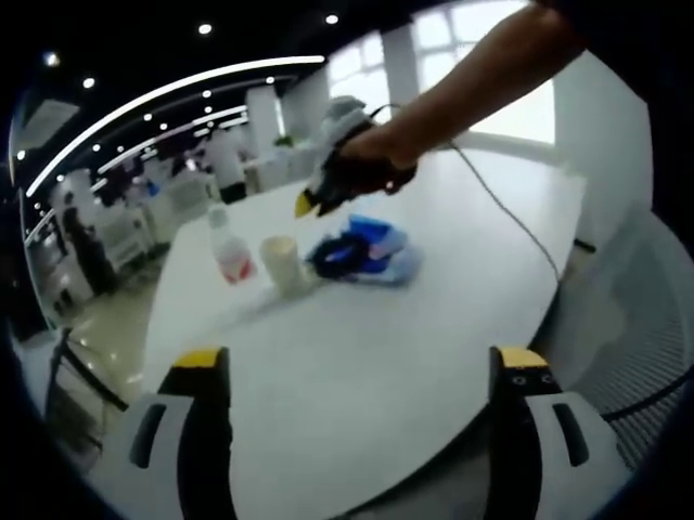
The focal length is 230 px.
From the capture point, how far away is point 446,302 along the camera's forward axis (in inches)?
12.58

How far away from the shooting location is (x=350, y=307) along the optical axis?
340mm

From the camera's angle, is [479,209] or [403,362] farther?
[479,209]

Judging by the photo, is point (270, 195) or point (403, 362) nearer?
point (403, 362)

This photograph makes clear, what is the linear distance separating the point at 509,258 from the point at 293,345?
415 millimetres

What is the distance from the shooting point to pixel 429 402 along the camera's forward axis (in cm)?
19.6

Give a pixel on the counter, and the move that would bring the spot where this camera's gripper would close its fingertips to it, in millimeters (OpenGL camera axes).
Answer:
(359,359), offset (6, -75, -135)

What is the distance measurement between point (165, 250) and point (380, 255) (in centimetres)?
347.0

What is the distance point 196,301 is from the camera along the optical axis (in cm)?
38.1

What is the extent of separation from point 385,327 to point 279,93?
6.89 meters

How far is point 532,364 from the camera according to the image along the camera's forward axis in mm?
71

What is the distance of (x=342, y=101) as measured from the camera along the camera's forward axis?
26.8 centimetres

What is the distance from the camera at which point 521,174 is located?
3.099ft

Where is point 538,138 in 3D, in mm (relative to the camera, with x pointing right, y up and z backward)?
(1869, 1203, -1573)

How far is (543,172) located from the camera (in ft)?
3.35

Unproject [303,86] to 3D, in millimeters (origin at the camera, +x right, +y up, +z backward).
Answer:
(-1309, 4162, -4440)

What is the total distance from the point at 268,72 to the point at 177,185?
4189mm

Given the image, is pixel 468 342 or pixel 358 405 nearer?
pixel 358 405
